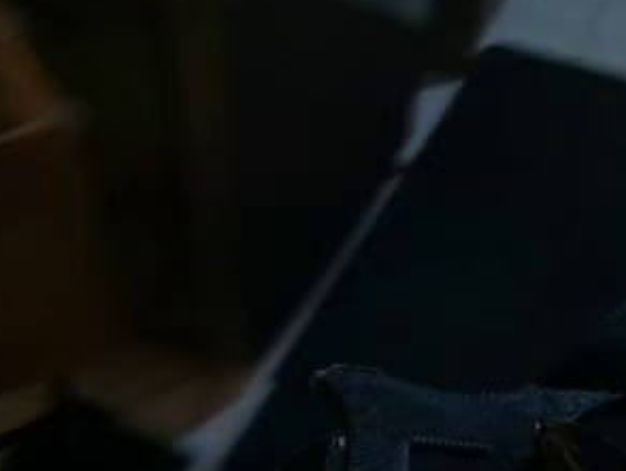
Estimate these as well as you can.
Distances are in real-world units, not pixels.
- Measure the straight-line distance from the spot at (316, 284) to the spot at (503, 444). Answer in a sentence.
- The segment joining the spot at (316, 284) and the spot at (503, 444) has a length of 97.6 centimeters.
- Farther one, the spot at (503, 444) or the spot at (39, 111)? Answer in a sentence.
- Between the spot at (503, 444) and the spot at (39, 111), the object deeper in the scene is the spot at (39, 111).
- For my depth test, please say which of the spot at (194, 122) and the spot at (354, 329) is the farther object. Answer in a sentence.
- Comparing the spot at (194, 122) with the spot at (354, 329), the object at greater depth is the spot at (354, 329).
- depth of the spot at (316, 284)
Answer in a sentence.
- From the viewpoint of this photo, the spot at (316, 284) is 108.8 centimeters away.
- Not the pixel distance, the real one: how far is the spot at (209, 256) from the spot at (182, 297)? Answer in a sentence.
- The 3D distance between the spot at (209, 256) and the spot at (182, 297) comes to 9.3 centimeters.
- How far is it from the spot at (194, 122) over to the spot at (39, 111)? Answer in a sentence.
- The direct distance between the spot at (194, 122) and the spot at (39, 111) works out to 31.2 centimeters.
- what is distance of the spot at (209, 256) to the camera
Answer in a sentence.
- Measured from the camera, the spot at (209, 256) is 85.5 centimeters away.
